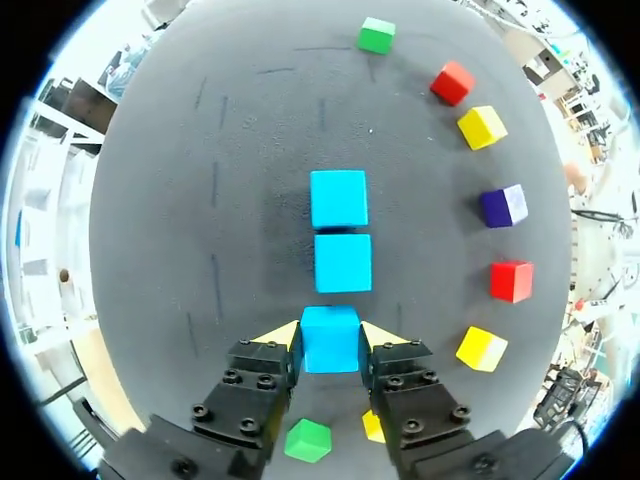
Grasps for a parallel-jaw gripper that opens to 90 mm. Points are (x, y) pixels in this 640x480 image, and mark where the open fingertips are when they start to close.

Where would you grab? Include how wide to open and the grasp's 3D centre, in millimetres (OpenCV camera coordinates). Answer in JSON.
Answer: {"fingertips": [[292, 269], [385, 258]], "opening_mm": 60, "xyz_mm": [7, 12, 132]}

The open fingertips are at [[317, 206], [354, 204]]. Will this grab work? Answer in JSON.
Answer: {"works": false, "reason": "too_narrow"}

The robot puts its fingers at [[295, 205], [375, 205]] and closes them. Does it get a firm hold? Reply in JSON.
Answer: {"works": true}

